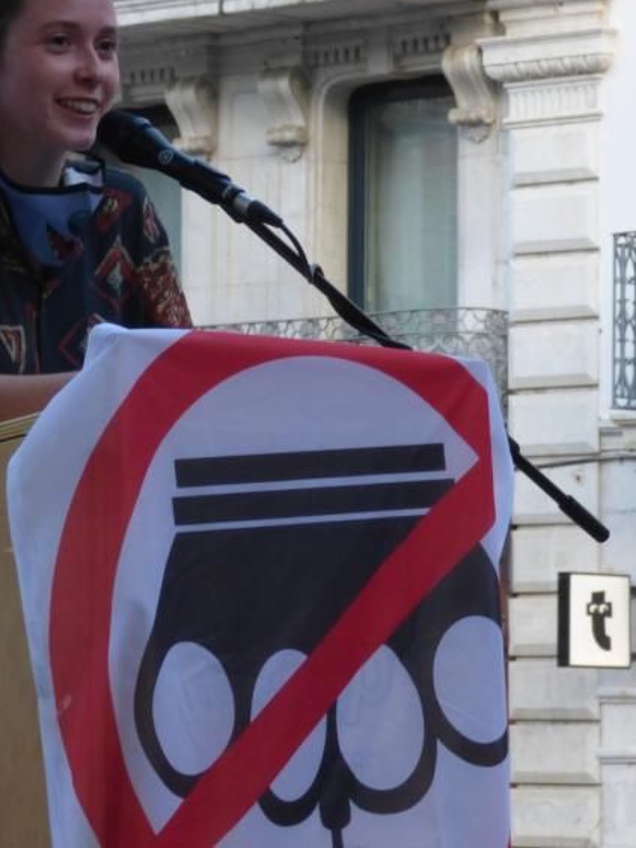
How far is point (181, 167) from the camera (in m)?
4.230
